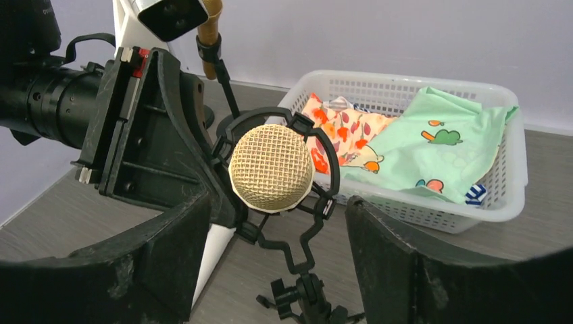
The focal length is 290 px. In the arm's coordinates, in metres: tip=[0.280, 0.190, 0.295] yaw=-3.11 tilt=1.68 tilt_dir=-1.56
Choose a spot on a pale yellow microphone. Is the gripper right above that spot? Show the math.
Pale yellow microphone: pixel (271, 165)
Where the gripper would land: (277, 201)
Offset right in the picture: about -0.002 m
Offset up in the picture: about 0.015 m
Picture right, in the arm's axes = (cos(yaw), sin(yaw)) = (cos(-3.11), sin(-3.11)) = (-1.000, -0.032)
Picture up, in the arm's axes = (-sin(yaw), cos(yaw)) = (0.032, -1.000)
Move = offset right * picture right + offset up * picture up = -0.002 * (-1.000, -0.032) + 0.015 * (0.032, -1.000) = (0.002, -0.015) m
Goal = tip + move = (0.280, 0.190) + (0.002, -0.015) = (0.282, 0.175) m
Length of the move = sqrt(0.002^2 + (-0.015)^2) = 0.015 m
Lined up (within 0.02 m)? 0.015 < 0.02, so yes
